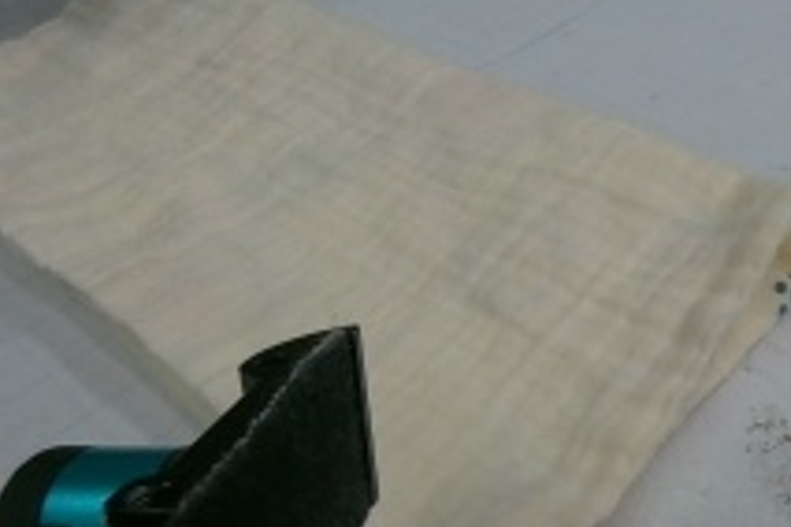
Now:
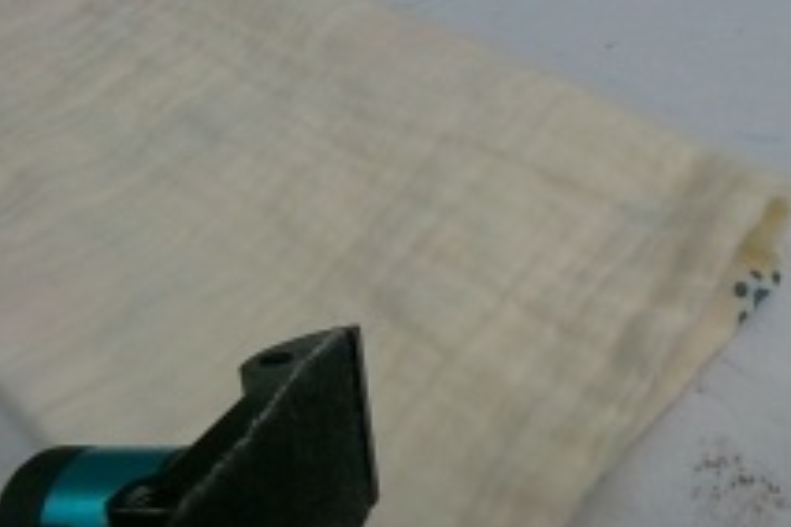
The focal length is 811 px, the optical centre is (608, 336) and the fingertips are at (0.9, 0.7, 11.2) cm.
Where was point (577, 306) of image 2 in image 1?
[643, 299]
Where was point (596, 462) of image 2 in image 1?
[666, 418]
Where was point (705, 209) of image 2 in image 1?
[750, 218]
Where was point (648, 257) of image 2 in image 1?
[702, 259]
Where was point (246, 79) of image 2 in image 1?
[350, 127]
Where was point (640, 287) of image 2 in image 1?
[697, 282]
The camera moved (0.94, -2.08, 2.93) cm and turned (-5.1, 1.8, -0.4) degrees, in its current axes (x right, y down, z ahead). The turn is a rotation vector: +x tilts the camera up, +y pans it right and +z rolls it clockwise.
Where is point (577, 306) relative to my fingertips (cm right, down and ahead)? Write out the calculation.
Match in image 1: (643, 299)
Lens distortion: small
Without the rotation = (643, 299) rotated by (5.1, -1.8, 0.4) degrees = (618, 226)
Parallax in y = 226 - 306 = -80 px
Pixels from centre = 226 - 336 = -110 px
Depth = (focal length * move down - pixels from centre * move ahead) / parallax = (811 * (-2.08) - (-110) * 2.93) / (-80) = (-1686.88 - (-322.3)) / (-80) = -1364.58 / (-80) = 17.1 cm
Right of the camera = (x - centre x) * depth / focal length = (577 - 608) * 17.1 / 811 = -0.7 cm
Down from the camera = (y - centre y) * depth / focal length = (306 - 336) * 17.1 / 811 = -0.6 cm
From the fingertips = (right, down, depth) - fingertips = (-0.7, -0.6, 17.1) - (0.9, 0.7, 11.2) = (-1.6, -1.3, 5.9) cm
Would the fingertips close on that exact spot? no
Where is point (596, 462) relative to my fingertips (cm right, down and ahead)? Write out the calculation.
Match in image 1: (666, 418)
Lens distortion: small
Without the rotation = (666, 418) rotated by (5.1, -1.8, 0.4) degrees = (640, 346)
Parallax in y = 346 - 462 = -116 px
Pixels from centre = 346 - 336 = 10 px
Depth = (focal length * move down - pixels from centre * move ahead) / parallax = (811 * (-2.08) - 10 * 2.93) / (-116) = (-1686.88 - 29.3) / (-116) = -1716.18 / (-116) = 14.8 cm
Right of the camera = (x - centre x) * depth / focal length = (596 - 608) * 14.8 / 811 = -0.2 cm
Down from the camera = (y - centre y) * depth / focal length = (462 - 336) * 14.8 / 811 = 2.3 cm
From the fingertips = (right, down, depth) - fingertips = (-0.2, 2.3, 14.8) - (0.9, 0.7, 11.2) = (-1.1, 1.6, 3.6) cm
Would the fingertips close on that exact spot? no
